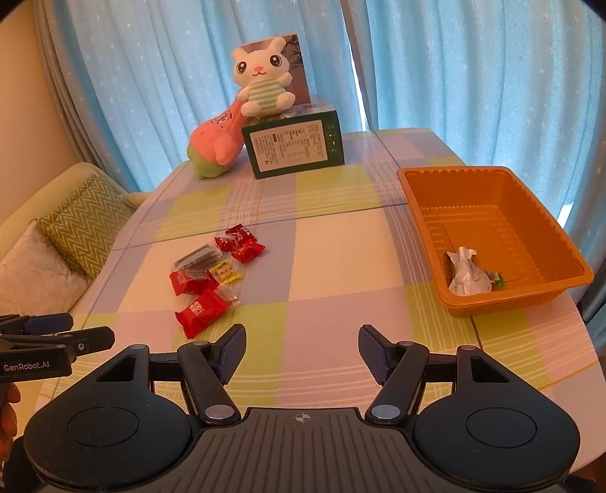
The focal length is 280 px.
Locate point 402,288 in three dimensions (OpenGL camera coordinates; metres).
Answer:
(0.125, -0.031, -0.336)

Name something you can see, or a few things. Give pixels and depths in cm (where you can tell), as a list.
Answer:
- white wrapped snack (467,274): 29.0 cm
- red packet (201,310): 33.6 cm
- orange tray (545,243)

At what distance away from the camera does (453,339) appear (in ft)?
0.882

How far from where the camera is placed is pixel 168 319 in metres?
0.368

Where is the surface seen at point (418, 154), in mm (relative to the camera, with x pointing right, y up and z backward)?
(271, 251, -585)

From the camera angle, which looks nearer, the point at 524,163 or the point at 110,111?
the point at 524,163

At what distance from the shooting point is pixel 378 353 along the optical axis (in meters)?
0.099

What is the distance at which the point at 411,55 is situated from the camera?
61.7 cm

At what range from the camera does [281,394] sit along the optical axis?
0.877 ft

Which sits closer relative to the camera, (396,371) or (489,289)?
(396,371)

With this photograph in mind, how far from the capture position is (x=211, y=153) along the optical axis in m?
0.618

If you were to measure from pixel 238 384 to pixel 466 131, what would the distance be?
2.933 ft

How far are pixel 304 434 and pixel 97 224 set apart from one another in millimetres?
1335

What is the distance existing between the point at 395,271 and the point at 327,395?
18.2cm

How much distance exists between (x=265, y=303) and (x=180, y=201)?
1.353 feet

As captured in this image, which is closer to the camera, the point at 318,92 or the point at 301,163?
the point at 301,163

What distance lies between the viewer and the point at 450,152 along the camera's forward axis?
1.898 ft

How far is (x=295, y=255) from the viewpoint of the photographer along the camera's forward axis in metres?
0.414
